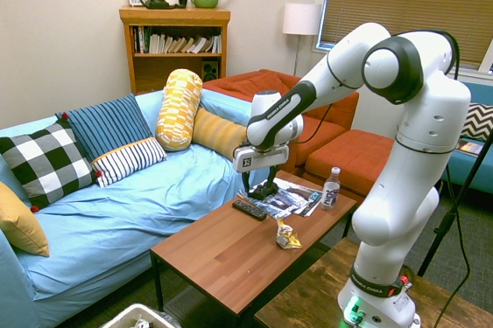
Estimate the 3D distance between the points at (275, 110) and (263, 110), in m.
0.150
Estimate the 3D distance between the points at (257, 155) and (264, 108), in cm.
16.3
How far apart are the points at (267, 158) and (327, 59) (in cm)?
42.6
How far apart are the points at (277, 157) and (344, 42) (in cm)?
48.1
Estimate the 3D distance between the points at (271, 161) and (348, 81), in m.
0.438
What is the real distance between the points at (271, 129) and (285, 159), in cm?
29.3
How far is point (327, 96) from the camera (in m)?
0.816
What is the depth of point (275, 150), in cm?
116.2
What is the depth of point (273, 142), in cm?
96.4
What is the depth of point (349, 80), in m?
0.765
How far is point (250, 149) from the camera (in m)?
1.127
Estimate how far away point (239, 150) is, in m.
1.115
